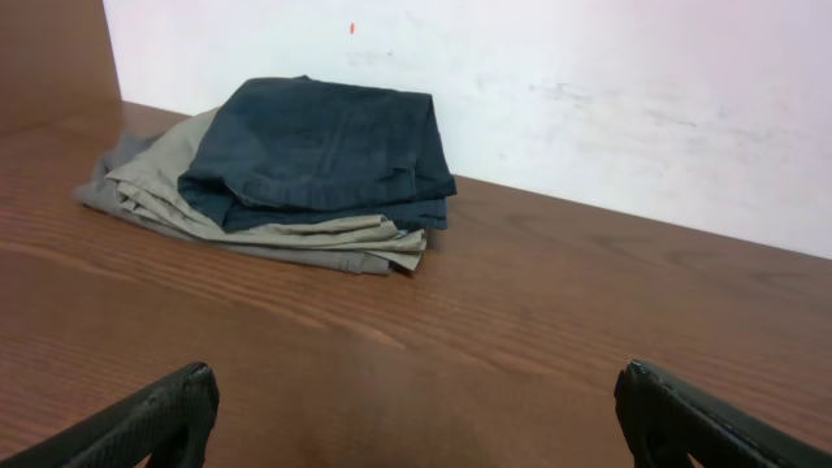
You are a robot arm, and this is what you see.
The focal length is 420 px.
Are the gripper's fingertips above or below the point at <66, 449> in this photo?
above
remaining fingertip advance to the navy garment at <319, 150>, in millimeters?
about 356 millimeters
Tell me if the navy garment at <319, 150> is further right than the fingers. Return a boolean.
false
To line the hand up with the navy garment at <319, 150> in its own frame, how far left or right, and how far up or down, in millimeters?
103 millimeters to the left; 40 millimeters down
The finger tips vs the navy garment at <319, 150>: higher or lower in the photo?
lower
